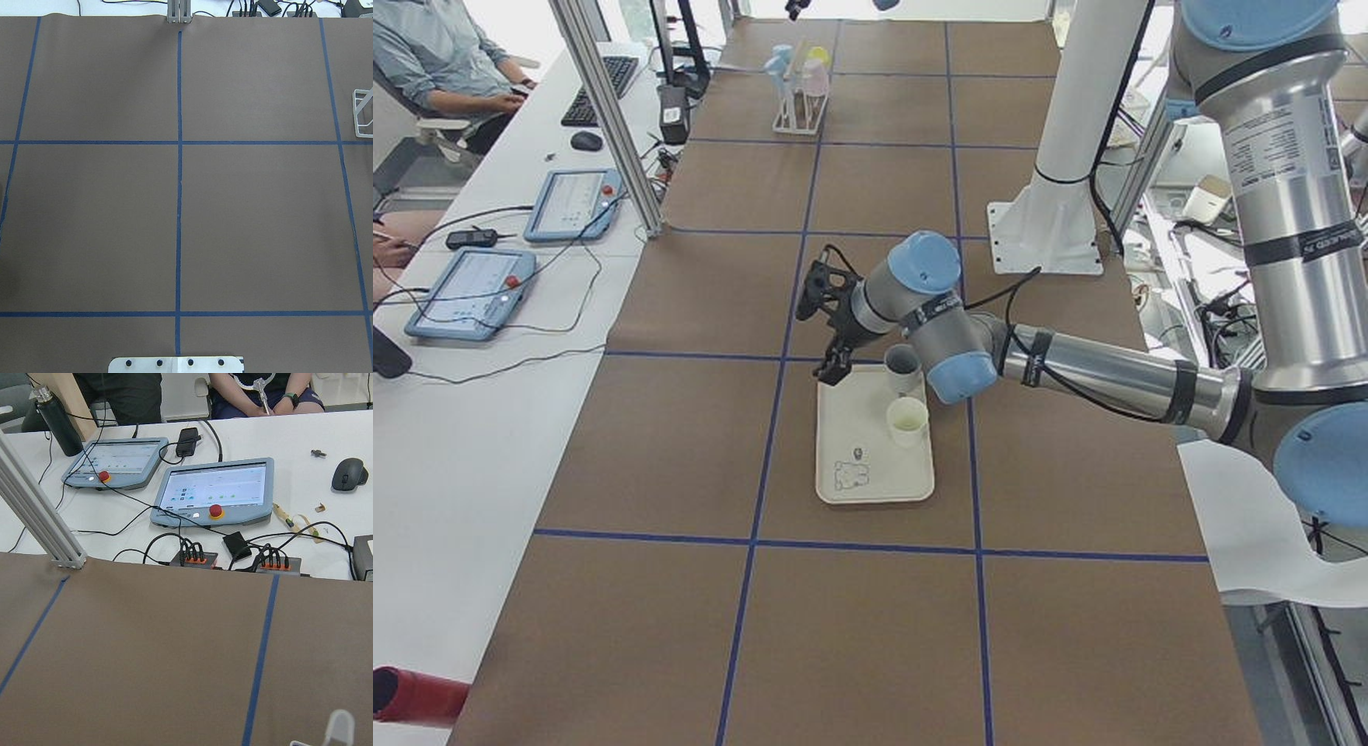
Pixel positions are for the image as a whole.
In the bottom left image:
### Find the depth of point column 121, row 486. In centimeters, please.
100.9 centimeters

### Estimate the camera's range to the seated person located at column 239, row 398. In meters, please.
1.506 meters

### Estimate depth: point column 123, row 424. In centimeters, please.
153.8 centimeters

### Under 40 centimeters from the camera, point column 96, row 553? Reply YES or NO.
NO

